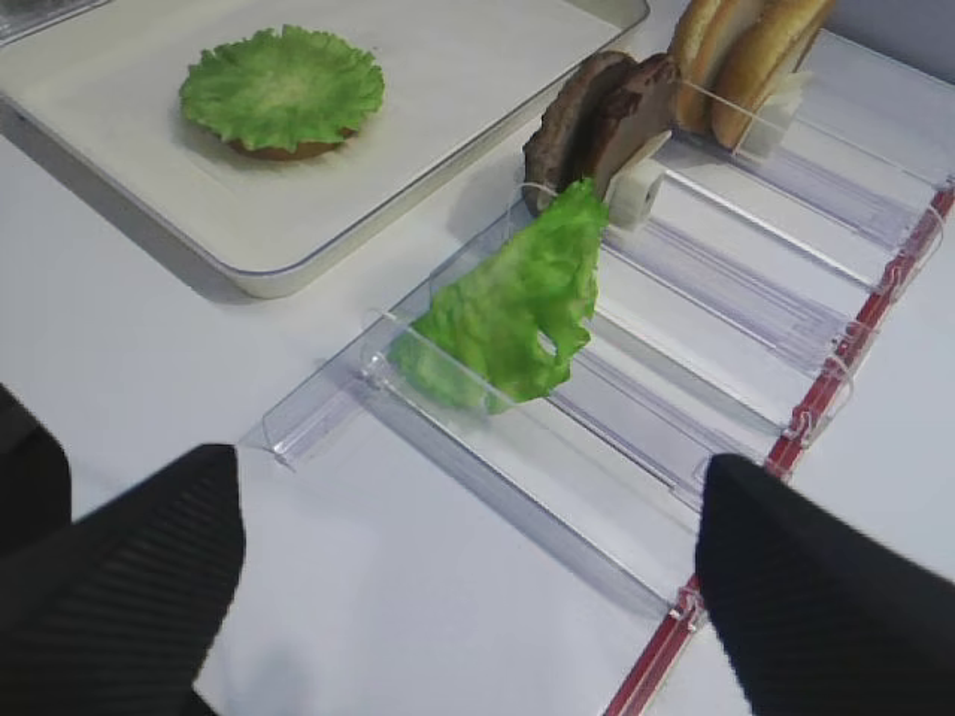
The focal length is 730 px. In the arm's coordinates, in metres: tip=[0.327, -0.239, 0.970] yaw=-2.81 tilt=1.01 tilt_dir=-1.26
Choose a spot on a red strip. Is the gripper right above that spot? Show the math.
Red strip: pixel (658, 657)
Where the gripper would land: (458, 691)
Error right in the image: about 0.074 m
Error up in the image: about 0.013 m
Image right, in the arm's axes = (cos(yaw), sin(yaw)) = (cos(-2.81), sin(-2.81)) = (-0.946, -0.326)
Image up, in the arm's axes = (-sin(yaw), cos(yaw)) = (0.326, -0.946)
Move = error right * image right + error up * image up = 0.074 * (-0.946, -0.326) + 0.013 * (0.326, -0.946) = (-0.066, -0.036) m
Goal = tip + move = (0.327, -0.239) + (-0.066, -0.036) = (0.261, -0.275) m
Distance to move = sqrt((-0.066)^2 + (-0.036)^2) = 0.075 m
Lined up (within 0.02 m)? 0.075 >= 0.02, so no
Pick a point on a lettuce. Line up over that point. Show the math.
Lettuce: pixel (273, 90)
Where the gripper would land: (458, 691)
Error right in the image: about -0.114 m
Error up in the image: about 0.314 m
Image right, in the arm's axes = (cos(yaw), sin(yaw)) = (cos(-2.81), sin(-2.81)) = (-0.946, -0.326)
Image up, in the arm's axes = (-sin(yaw), cos(yaw)) = (0.326, -0.946)
Move = error right * image right + error up * image up = -0.114 * (-0.946, -0.326) + 0.314 * (0.326, -0.946) = (0.210, -0.260) m
Goal = tip + move = (0.327, -0.239) + (0.210, -0.260) = (0.537, -0.499) m
Distance to move = sqrt(0.210^2 + (-0.260)^2) = 0.334 m
Lined up to begin with (within 0.02 m)? 0.334 >= 0.02, so no
